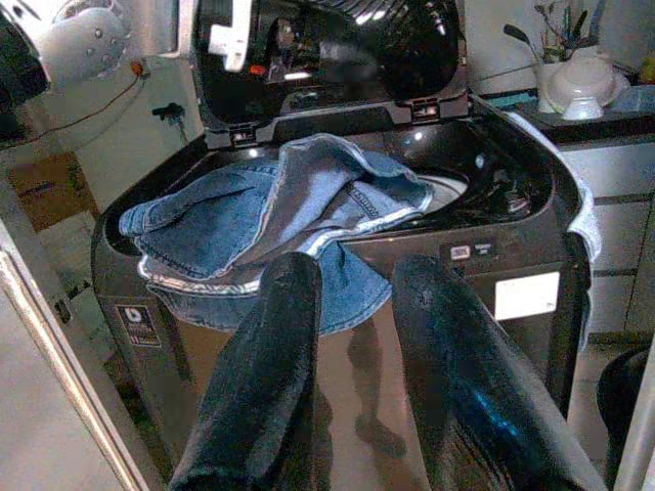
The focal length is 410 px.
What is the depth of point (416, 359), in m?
0.08
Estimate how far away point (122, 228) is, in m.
0.40
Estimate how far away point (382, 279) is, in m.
0.39
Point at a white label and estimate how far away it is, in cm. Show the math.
Location: (530, 296)
Endpoints: (496, 301), (556, 291)
Apparent span = √((556 − 496)² + (301 − 291)²) = 61 px
Real span ≈ 5.8 cm
Depth = focal length × real span ÷ apparent span = 410 × 5.8 ÷ 61 = 39.0 cm
